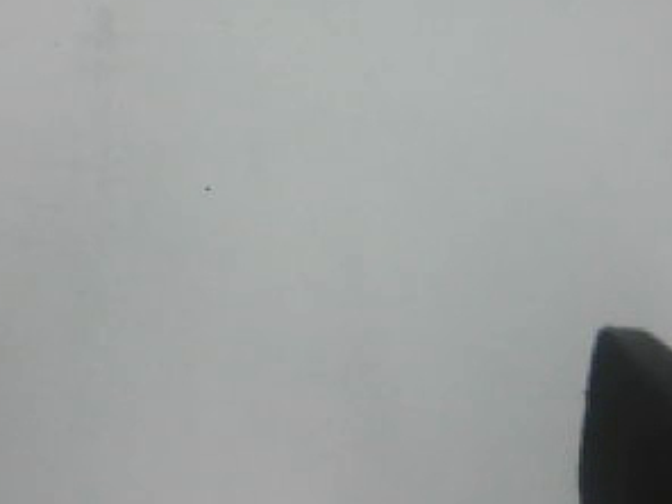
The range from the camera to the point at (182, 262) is 41.6 centimetres.
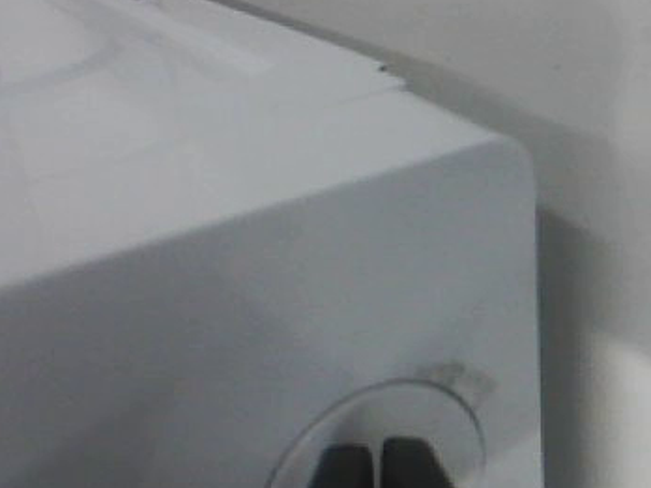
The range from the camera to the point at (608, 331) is 13.3 centimetres.
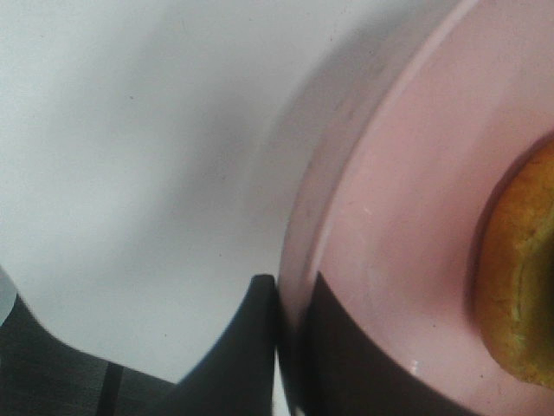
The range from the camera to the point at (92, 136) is 14.7 centimetres.
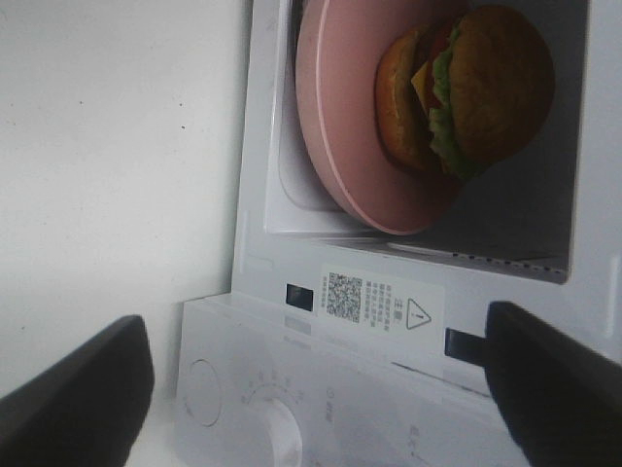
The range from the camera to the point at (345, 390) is 19.7 centimetres.
